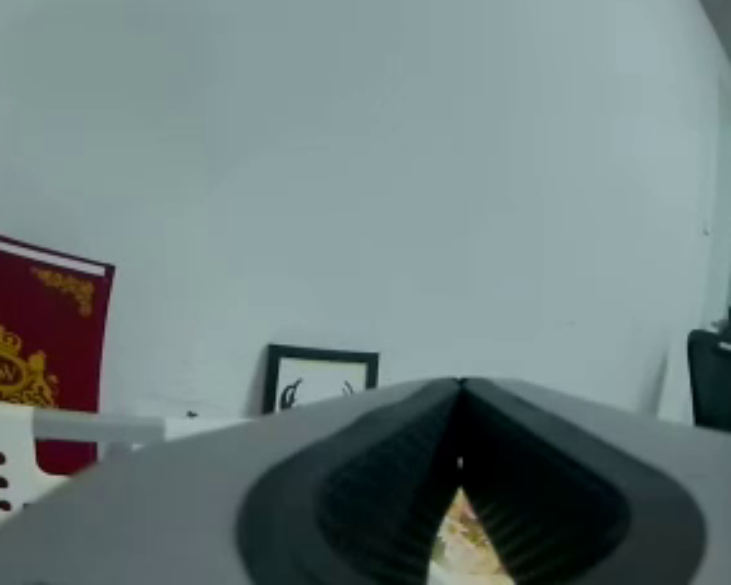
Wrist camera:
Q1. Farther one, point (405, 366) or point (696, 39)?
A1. Point (696, 39).

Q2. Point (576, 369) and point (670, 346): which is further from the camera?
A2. Point (670, 346).

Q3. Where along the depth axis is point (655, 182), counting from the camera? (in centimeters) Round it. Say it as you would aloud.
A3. Ninety-five centimetres.

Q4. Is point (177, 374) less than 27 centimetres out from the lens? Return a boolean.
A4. False

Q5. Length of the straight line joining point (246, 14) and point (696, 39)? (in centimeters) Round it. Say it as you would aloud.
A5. One hundred ninety-two centimetres.

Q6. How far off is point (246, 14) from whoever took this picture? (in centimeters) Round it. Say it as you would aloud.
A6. Thirty-nine centimetres.

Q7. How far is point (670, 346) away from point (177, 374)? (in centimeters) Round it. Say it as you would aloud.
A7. One hundred fifty-six centimetres.

